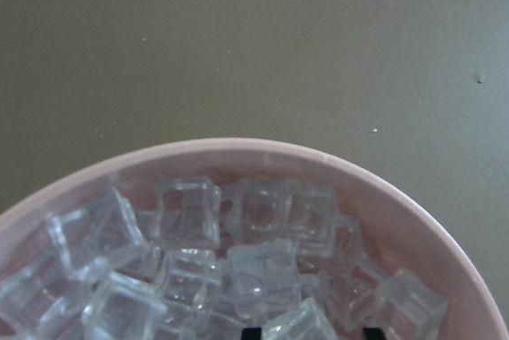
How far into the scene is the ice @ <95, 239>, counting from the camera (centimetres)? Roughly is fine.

Roughly 14 cm from the viewpoint.

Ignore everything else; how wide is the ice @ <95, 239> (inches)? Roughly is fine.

About 1 in, judging by the image.

